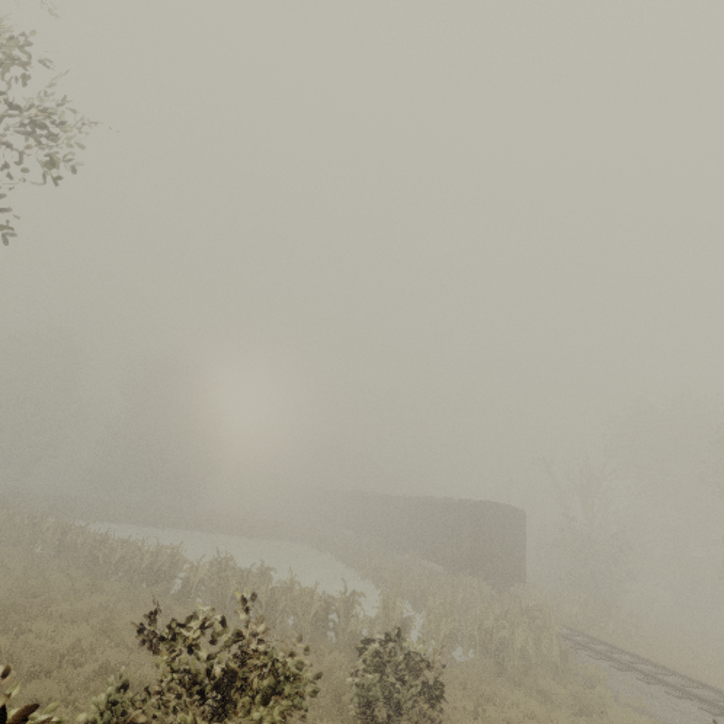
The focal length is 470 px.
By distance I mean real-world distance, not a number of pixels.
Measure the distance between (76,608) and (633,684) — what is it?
16801 mm

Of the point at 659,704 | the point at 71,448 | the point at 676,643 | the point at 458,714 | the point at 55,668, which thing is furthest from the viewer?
the point at 71,448

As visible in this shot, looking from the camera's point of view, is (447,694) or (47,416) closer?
(447,694)

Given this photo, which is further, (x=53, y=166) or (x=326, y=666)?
(x=326, y=666)

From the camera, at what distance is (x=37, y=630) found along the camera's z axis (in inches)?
468

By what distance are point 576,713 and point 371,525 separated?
28798mm

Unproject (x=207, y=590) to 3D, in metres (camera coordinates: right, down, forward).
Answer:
(-5.98, 8.64, 17.85)

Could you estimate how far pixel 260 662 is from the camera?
5.81 m

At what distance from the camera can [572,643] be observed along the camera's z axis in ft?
63.1

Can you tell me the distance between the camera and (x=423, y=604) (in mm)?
23708

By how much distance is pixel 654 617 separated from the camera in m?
32.1

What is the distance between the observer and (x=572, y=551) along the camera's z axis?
31.6 metres

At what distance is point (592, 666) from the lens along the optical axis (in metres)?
15.7

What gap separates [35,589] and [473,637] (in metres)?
15.2

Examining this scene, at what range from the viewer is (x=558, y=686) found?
15094 mm

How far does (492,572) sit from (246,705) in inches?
918

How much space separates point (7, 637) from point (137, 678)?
3903 millimetres

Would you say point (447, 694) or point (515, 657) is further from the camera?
point (515, 657)

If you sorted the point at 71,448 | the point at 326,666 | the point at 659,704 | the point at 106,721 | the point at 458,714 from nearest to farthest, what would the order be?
the point at 106,721
the point at 458,714
the point at 326,666
the point at 659,704
the point at 71,448

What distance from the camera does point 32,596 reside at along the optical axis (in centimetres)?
1489
